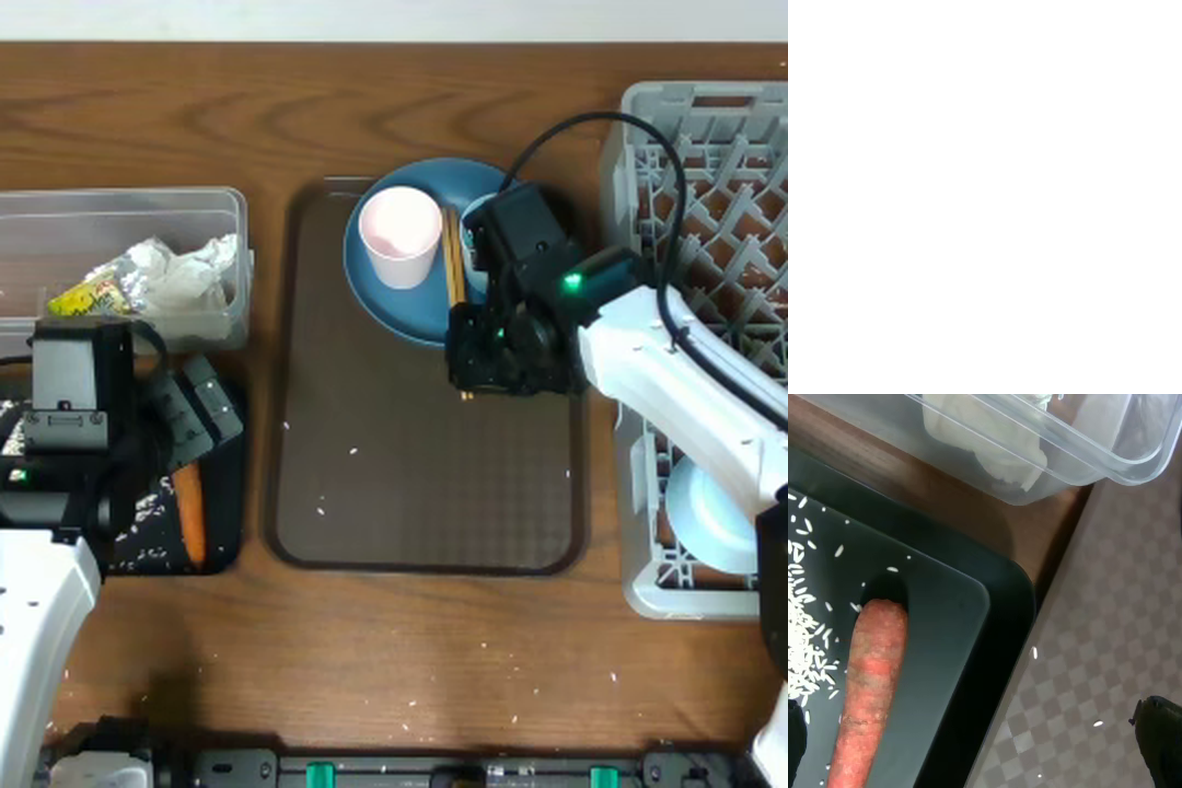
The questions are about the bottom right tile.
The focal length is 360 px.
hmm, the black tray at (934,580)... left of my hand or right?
left

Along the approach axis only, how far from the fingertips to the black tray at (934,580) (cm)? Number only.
11.8

